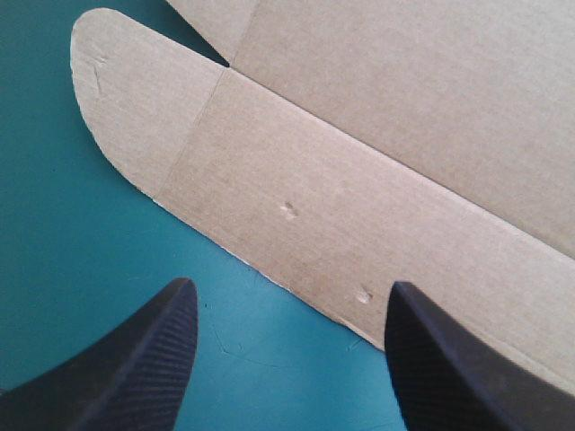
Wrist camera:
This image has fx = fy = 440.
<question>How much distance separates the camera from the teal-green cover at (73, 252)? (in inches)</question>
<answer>11.5 in.</answer>
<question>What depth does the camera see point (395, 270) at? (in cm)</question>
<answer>26.7 cm.</answer>
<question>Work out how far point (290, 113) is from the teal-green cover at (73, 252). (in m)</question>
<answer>0.168 m.</answer>
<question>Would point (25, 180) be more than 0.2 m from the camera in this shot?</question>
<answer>Yes.</answer>
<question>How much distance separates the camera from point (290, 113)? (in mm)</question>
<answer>287 mm.</answer>
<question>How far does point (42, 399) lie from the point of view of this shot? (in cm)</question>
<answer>6.6 cm.</answer>
